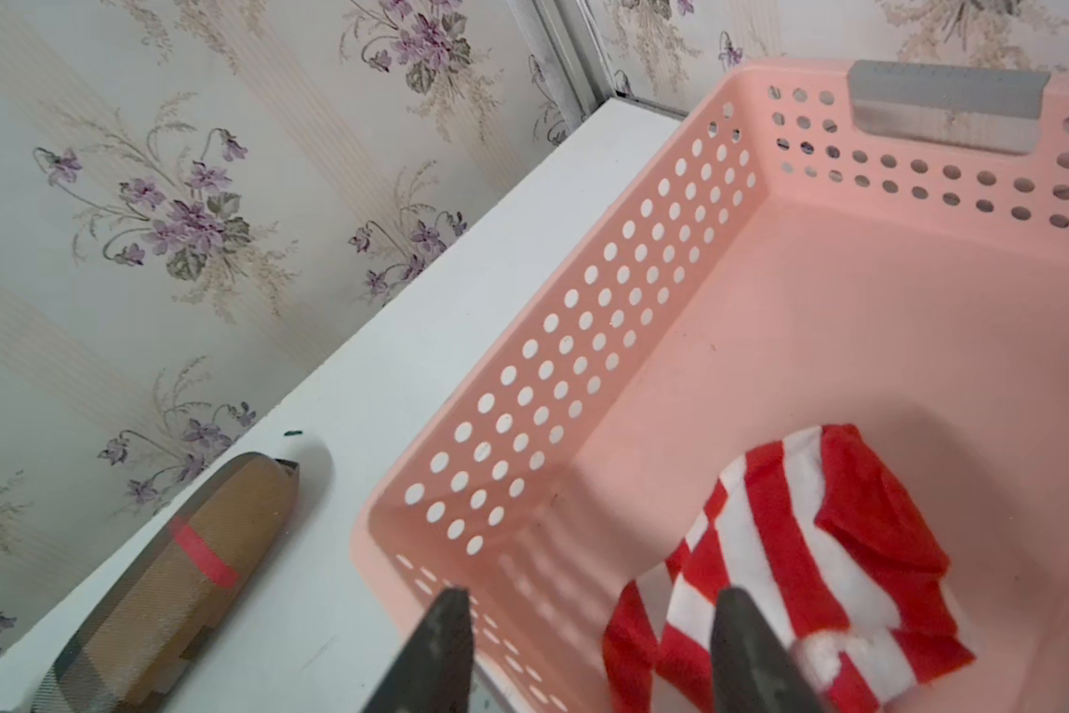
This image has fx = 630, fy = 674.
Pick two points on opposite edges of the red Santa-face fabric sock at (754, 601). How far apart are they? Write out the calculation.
Real span ≈ 13.0 cm
Edge pixels: (602, 643), (942, 551)
Apparent span = sqrt((942 - 602)^2 + (643 - 551)^2) = 352 px
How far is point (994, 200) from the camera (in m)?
0.288
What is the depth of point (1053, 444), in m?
0.237
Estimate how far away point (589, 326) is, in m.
0.308
